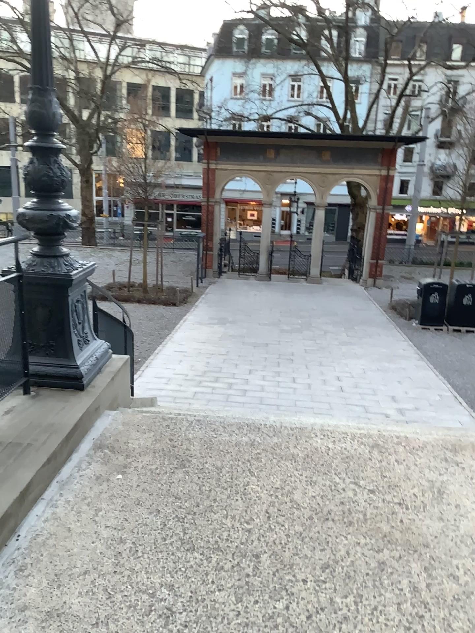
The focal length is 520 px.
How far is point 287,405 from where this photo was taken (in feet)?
14.2

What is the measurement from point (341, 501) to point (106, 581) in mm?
1195

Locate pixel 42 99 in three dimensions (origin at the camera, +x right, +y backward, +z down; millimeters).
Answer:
(-1219, -3283, -1321)

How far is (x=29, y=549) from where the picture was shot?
222 centimetres

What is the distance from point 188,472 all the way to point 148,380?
2.12m

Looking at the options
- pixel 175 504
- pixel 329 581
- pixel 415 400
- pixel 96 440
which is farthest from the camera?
pixel 415 400

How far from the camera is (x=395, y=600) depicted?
2029mm

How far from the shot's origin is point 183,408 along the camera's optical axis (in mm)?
4215

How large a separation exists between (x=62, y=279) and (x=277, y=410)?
1972 mm

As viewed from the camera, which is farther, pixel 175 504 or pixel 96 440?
pixel 96 440

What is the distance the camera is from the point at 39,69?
10.6 feet

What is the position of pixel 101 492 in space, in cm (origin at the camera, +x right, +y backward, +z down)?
(-68, -263, 92)

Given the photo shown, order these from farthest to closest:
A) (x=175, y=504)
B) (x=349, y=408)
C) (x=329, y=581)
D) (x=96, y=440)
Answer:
(x=349, y=408)
(x=96, y=440)
(x=175, y=504)
(x=329, y=581)

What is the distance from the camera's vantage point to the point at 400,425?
378 cm

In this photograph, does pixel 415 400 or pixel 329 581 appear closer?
pixel 329 581

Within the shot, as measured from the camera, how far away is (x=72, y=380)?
135 inches

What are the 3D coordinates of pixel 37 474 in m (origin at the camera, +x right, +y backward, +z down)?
(-0.96, -2.53, 0.80)

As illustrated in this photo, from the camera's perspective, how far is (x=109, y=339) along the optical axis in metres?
4.64

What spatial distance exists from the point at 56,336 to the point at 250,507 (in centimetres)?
173

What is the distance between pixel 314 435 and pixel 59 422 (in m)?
1.55

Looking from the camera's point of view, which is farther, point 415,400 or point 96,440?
point 415,400

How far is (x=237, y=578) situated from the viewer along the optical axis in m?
2.11

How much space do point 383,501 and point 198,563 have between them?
1.02m
